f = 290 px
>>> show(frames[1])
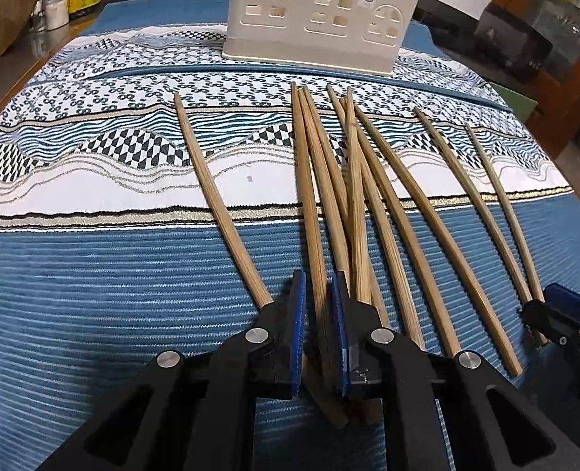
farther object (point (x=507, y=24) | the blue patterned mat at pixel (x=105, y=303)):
Point (x=507, y=24).
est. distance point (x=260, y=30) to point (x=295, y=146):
137 millimetres.
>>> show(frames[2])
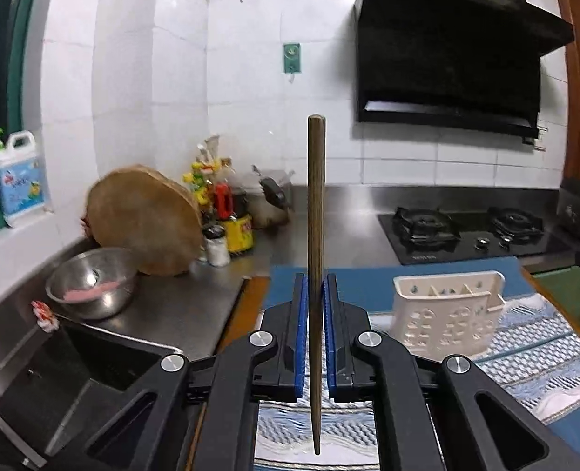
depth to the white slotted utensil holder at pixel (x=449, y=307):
363 millimetres.
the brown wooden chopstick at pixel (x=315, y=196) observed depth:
98 millimetres.
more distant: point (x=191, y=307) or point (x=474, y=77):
Point (x=474, y=77).
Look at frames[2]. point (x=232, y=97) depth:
1070 millimetres.
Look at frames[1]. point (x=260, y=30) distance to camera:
215 millimetres.
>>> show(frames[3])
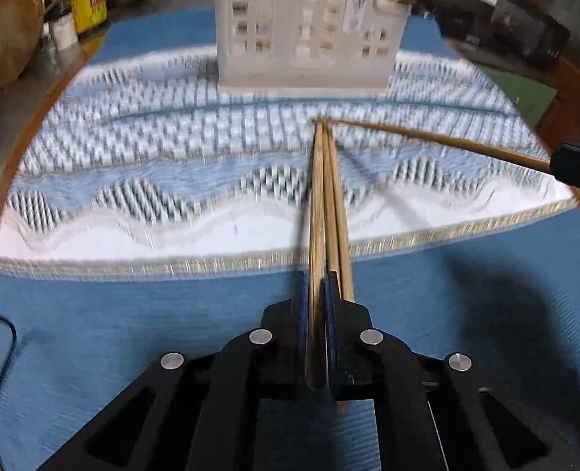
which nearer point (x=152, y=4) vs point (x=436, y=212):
Point (x=436, y=212).
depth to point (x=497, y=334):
164 millimetres.
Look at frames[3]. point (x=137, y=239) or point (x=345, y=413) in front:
Point (x=345, y=413).
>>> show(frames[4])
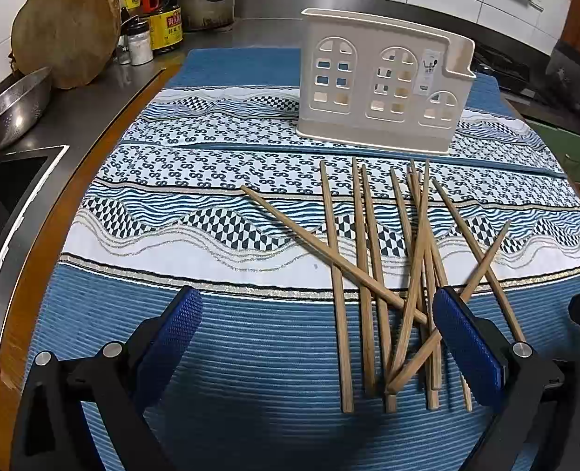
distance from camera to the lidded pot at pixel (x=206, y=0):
606 millimetres.
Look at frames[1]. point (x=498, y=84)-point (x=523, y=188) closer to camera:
Point (x=523, y=188).
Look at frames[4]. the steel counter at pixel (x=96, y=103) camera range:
440 millimetres.
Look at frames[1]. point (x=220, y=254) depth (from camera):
133 millimetres.
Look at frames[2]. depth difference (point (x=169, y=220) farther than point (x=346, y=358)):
611 millimetres.
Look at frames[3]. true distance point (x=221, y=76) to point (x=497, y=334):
340 millimetres.
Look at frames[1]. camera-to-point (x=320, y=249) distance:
139 millimetres.
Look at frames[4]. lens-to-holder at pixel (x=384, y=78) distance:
242 millimetres.
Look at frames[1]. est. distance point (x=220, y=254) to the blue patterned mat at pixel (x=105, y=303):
62 millimetres.
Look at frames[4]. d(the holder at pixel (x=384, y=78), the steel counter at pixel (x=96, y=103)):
543 millimetres.
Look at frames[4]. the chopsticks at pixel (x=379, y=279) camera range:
213 millimetres.
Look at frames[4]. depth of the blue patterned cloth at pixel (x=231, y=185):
273 millimetres.
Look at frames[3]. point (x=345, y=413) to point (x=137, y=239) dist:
177 millimetres.
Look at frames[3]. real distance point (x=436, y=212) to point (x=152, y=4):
872 millimetres.
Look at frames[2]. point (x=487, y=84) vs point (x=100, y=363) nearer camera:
Point (x=100, y=363).
